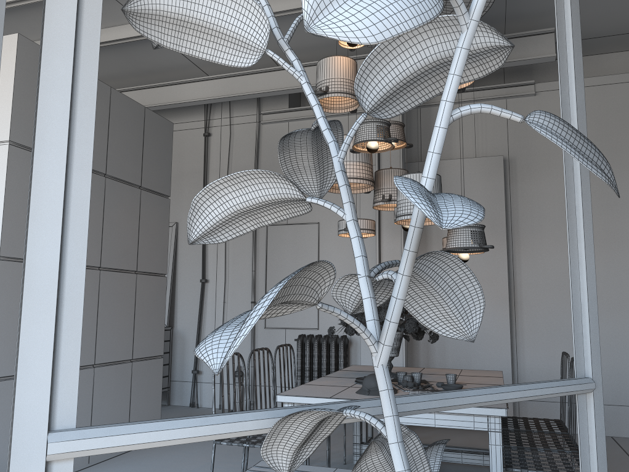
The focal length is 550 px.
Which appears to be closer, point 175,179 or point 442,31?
point 442,31

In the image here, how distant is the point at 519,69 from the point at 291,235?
352 centimetres

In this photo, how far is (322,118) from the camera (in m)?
0.49

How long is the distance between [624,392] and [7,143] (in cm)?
608

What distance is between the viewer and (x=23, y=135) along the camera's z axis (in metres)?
3.97

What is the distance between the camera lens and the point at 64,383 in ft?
1.55

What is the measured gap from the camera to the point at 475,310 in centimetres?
52

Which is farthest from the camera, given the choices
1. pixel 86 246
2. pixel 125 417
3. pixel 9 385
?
pixel 125 417

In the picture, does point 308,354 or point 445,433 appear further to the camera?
point 308,354

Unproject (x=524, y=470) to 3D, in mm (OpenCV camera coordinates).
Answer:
(1076, 1200, 2798)

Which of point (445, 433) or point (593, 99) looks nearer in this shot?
point (445, 433)

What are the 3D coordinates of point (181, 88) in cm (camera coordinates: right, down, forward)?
(-172, -190, 704)

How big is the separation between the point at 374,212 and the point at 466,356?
1930mm

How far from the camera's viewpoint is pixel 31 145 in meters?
4.04

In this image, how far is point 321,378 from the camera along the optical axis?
152 inches

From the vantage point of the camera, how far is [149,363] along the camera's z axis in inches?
209

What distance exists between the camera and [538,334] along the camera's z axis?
234 inches

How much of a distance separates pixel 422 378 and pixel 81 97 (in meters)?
3.72

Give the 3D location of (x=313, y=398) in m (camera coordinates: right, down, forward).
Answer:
(0.00, 0.90, 3.03)

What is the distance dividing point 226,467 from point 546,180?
4.48 metres

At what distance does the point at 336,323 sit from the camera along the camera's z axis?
666cm

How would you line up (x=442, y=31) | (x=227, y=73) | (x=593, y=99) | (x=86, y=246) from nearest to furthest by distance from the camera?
(x=442, y=31), (x=86, y=246), (x=593, y=99), (x=227, y=73)

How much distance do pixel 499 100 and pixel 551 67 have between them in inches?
36.7
